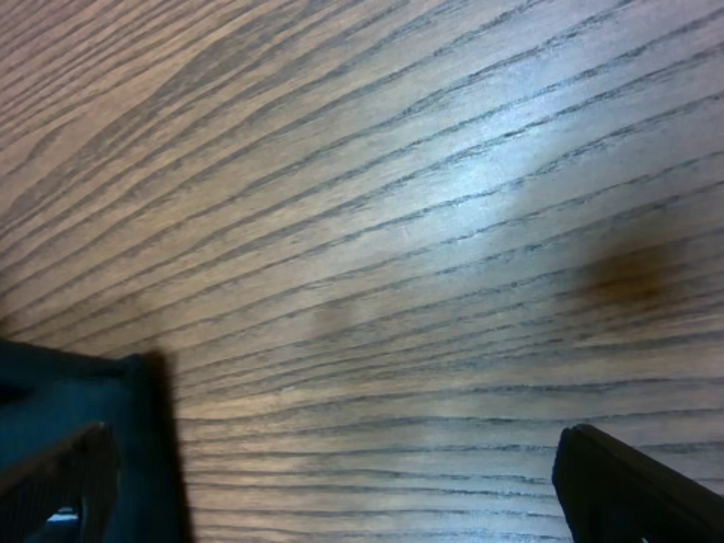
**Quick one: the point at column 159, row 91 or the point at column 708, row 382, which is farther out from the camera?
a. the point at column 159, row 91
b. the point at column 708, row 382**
a. the point at column 159, row 91

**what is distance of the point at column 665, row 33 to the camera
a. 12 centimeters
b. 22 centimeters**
a. 12 centimeters

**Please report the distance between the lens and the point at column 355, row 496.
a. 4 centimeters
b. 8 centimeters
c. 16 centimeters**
c. 16 centimeters

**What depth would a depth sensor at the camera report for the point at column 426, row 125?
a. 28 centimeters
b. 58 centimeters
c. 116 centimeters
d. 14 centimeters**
d. 14 centimeters

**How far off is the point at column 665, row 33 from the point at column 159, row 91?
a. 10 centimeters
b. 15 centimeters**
b. 15 centimeters

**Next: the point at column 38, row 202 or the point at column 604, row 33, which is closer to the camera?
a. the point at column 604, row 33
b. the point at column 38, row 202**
a. the point at column 604, row 33

